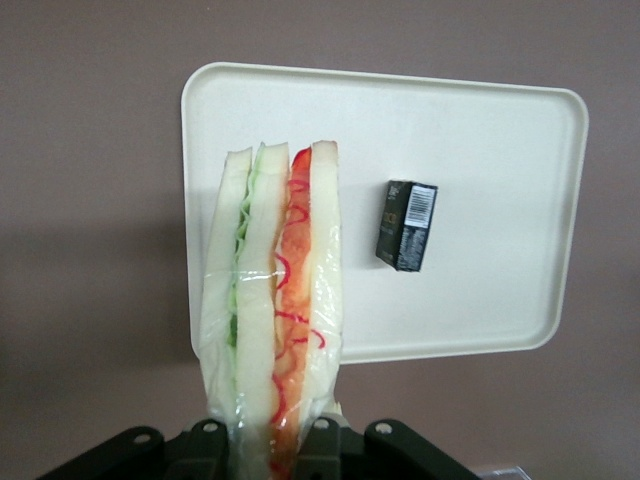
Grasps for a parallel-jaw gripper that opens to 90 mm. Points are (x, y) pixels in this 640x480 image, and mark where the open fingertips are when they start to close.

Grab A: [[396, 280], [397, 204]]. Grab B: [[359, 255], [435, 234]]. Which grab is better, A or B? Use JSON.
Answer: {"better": "B", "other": "finger_hits_object"}

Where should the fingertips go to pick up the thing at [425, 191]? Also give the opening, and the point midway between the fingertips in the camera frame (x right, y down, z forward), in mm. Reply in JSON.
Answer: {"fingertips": [[393, 272], [409, 172]], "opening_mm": 89, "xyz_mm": [69, -19, 343]}

